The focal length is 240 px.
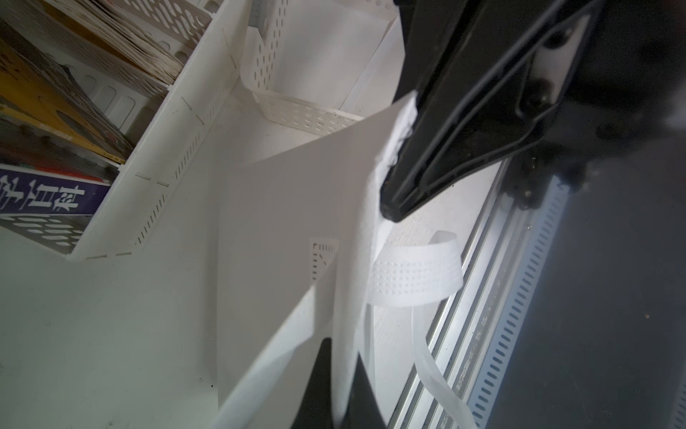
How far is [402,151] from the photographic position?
71 millimetres

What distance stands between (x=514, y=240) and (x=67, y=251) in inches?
21.19

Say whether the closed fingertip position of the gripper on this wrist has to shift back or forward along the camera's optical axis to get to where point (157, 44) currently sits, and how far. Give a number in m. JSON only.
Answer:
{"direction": "forward", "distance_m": 0.096}

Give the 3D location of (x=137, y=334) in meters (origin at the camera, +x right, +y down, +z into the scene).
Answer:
(-0.232, 0.133, 0.278)

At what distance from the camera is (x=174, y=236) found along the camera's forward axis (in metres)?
0.292

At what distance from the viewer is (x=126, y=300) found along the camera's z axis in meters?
0.278

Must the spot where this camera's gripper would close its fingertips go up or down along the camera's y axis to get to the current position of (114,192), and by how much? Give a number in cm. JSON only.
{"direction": "up", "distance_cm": 6.6}

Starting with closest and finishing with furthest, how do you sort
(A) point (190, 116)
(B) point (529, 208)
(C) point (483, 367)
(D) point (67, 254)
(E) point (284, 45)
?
(D) point (67, 254) < (A) point (190, 116) < (E) point (284, 45) < (C) point (483, 367) < (B) point (529, 208)

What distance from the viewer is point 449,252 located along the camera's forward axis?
0.339 feet

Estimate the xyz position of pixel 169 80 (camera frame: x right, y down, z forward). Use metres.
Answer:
(-0.154, -0.112, 0.219)

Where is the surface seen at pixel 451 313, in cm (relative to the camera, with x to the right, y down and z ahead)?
(16.6, 14.0, 35.4)

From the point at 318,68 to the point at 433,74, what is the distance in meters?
0.316

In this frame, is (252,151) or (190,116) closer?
(190,116)

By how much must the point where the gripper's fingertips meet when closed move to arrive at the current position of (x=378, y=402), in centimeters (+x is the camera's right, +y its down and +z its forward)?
(5.4, 18.9, 22.9)

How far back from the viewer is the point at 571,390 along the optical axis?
14.86 inches

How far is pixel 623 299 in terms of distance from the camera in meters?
0.411

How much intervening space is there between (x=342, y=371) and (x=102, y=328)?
0.345 meters

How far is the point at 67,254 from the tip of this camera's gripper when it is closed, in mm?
250

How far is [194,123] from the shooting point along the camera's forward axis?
26.6 cm

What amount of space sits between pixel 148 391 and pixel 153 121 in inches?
11.04

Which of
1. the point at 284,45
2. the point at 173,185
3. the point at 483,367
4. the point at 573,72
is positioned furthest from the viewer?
the point at 483,367

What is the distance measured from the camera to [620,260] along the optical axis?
41.6 cm

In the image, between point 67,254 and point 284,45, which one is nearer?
point 67,254

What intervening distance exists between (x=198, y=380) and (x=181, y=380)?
0.061 ft

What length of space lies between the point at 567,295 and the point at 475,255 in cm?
17.8

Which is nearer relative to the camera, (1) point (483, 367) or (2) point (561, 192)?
(1) point (483, 367)

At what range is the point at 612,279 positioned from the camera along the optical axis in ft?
1.345
